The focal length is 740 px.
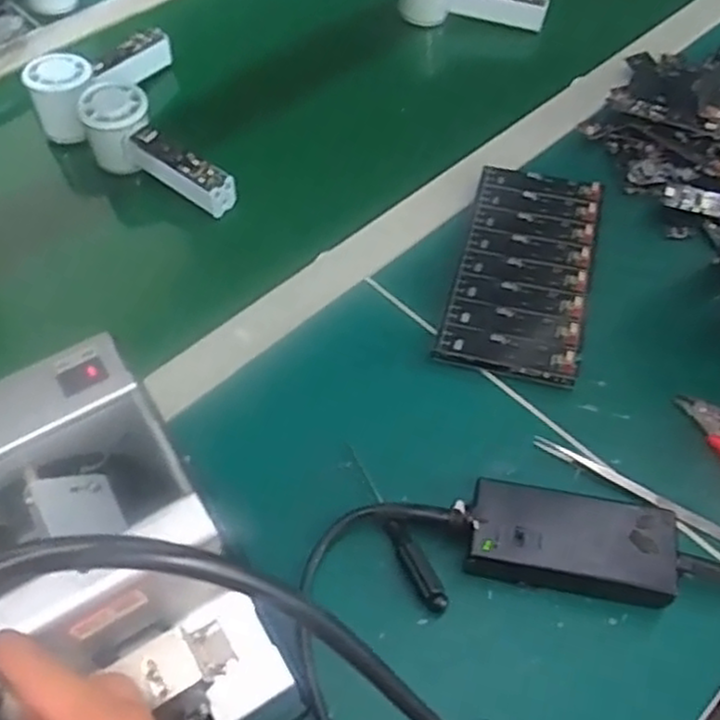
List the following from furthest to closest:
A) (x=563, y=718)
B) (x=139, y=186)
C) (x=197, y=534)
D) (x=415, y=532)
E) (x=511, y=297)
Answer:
(x=139, y=186), (x=511, y=297), (x=415, y=532), (x=563, y=718), (x=197, y=534)

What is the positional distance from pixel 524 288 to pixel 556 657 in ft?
0.839

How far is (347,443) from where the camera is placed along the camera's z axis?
485 mm

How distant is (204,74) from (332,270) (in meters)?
0.332

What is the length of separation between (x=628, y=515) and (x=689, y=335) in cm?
17.5

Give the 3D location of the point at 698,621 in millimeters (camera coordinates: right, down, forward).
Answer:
(190, 147, 416)

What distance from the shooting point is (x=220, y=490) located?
1.529 feet

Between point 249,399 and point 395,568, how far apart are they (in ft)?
0.493

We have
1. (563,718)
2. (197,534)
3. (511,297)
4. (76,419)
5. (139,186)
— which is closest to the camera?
(197,534)

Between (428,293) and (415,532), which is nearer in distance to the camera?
(415,532)

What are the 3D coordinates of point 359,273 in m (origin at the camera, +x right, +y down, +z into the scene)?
(0.000, -0.068, 0.578)

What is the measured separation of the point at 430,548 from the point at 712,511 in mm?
179

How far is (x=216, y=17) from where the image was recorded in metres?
0.818

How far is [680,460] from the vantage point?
482mm

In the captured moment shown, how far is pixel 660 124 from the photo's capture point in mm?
625

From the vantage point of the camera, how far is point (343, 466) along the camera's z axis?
0.477 meters

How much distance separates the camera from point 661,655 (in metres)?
0.411

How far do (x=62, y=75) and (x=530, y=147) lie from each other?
0.411 m

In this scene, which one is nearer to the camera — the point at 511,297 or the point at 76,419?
the point at 76,419

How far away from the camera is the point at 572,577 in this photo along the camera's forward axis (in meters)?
0.418

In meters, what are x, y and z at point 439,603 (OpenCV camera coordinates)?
(0.045, 0.137, 0.418)

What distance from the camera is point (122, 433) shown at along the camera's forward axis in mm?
359

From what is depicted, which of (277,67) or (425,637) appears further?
(277,67)
